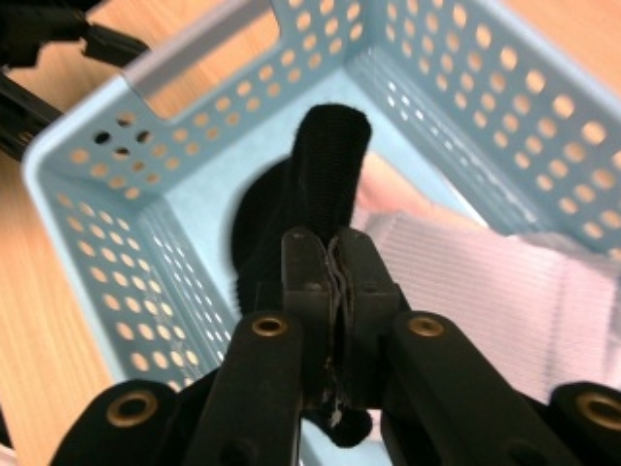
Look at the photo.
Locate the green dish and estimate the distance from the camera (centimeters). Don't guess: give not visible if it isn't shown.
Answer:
not visible
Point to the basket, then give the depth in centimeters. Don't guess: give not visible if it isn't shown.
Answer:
column 546, row 107, 18cm
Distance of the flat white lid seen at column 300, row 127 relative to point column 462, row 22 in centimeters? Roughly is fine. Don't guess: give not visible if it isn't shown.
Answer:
not visible
